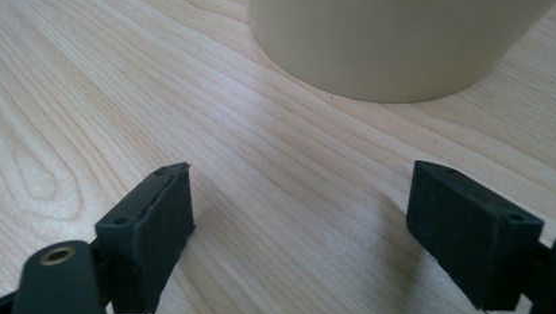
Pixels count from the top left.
<question>Any idea how far the spot at column 131, row 174 is from the cream container at column 394, row 42? Round it. Reply in plain English.</question>
<answer>About 0.11 m.</answer>
<question>What's the camera's distance to the spot at column 130, row 165? Round it. Reply in plain English.</question>
<answer>It's roughly 0.11 m from the lens.</answer>
<question>Range to the spot at column 525, row 95? Round it. Reply in plain English.</question>
<answer>About 0.13 m from the camera.</answer>
